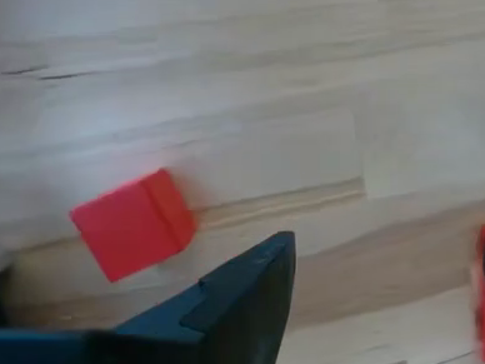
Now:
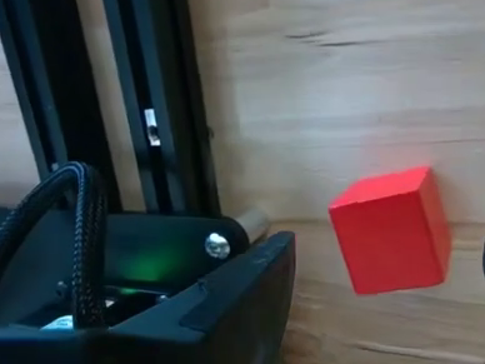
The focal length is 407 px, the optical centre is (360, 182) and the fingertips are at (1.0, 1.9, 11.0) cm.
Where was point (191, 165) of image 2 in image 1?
out of view
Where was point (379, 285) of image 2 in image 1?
[130, 269]
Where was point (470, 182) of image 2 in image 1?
[200, 174]
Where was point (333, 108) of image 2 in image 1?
[68, 132]
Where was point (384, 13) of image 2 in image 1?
[96, 49]
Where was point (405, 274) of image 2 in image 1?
[151, 252]
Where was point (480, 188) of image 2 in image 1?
[209, 177]
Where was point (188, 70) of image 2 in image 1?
out of view
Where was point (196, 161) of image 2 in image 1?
out of view
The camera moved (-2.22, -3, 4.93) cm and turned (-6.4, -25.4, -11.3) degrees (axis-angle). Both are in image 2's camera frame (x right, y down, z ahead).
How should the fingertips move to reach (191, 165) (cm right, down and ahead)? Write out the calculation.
In image 1: out of view, so can't triangulate
Depth by eye ≈ 15.9 cm
Right of the camera = (x − centre x) × depth ÷ focal length = (191 − 360) × 15.9 ÷ 407 = -6.6 cm
Down from the camera = (y − centre y) × depth ÷ focal length = (165 − 182) × 15.9 ÷ 407 = -0.7 cm
Offset = (right, down, depth) − fingertips = (-6.6, -0.7, 15.9) − (1.0, 1.9, 11.0) = (-7.6, -2.6, 4.9) cm
Between the fingers? no
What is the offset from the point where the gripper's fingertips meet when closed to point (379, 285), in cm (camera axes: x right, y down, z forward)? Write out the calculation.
In image 1: (130, 269)
Lens distortion: small
Corrected for the turn = (130, 269) rotated by (6.4, 25.4, 11.3) degrees = (325, 190)
Parallax in y = 190 − 285 = -95 px
Pixels from centre = 190 − 182 = 8 px
Depth = (focal length × move down − pixels from centre × move ahead) ÷ parallax = (407 × (-3) − 8 × 4.93) ÷ (-95) = (-1221 − 39.44) ÷ (-95) = -1260.44 ÷ (-95) = 13.3 cm
Right of the camera = (x − centre x) × depth ÷ focal length = (379 − 360) × 13.3 ÷ 407 = 0.6 cm
Down from the camera = (y − centre y) × depth ÷ focal length = (285 − 182) × 13.3 ÷ 407 = 3.4 cm
Offset = (right, down, depth) − fingertips = (0.6, 3.4, 13.3) − (1.0, 1.9, 11.0) = (-0.4, 1.5, 2.3) cm
Between the fingers? no
